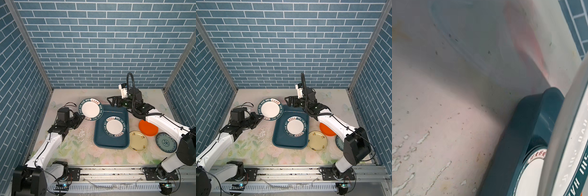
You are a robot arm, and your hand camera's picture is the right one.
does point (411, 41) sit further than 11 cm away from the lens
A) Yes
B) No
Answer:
A
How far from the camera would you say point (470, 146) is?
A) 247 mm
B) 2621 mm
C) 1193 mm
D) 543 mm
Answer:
A
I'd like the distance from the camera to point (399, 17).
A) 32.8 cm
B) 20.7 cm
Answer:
B
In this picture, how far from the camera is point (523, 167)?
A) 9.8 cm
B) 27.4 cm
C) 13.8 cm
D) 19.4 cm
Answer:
B
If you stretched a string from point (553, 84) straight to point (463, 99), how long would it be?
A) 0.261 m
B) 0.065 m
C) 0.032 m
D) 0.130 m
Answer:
A
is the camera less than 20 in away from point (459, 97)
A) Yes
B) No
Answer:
A
